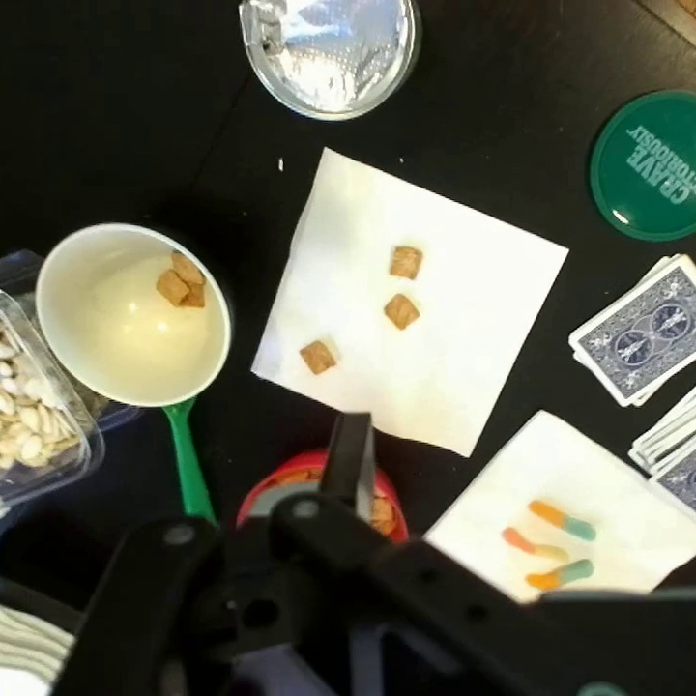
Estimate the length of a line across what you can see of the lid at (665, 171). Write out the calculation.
Physical size ≈ 9.0 cm
Opposite edges: (665, 90), (665, 241)
Size in pixels = 241 - 90 = 151 px
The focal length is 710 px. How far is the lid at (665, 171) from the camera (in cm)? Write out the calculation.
Distance = focal length · physical size / size in pixels = 710 · 9.0 / 151 = 42.3 cm
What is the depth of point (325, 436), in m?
0.522
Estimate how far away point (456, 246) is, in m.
0.459
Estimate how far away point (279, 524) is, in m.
0.111
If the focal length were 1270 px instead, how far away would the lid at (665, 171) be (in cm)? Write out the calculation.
Distance = focal length · physical size / size in pixels = 1270 · 9.0 / 151 = 75.7 cm
